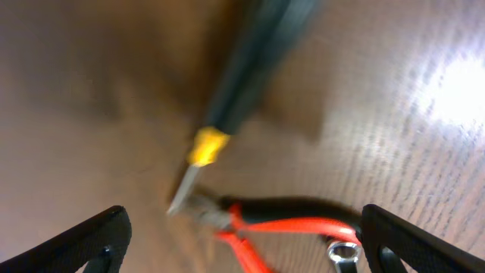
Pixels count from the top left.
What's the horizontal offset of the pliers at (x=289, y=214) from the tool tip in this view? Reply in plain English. About 28 mm right.
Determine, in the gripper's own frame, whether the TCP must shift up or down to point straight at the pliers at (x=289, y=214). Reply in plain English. Go down.
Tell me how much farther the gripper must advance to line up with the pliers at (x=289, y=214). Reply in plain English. The pliers at (x=289, y=214): 38 mm.
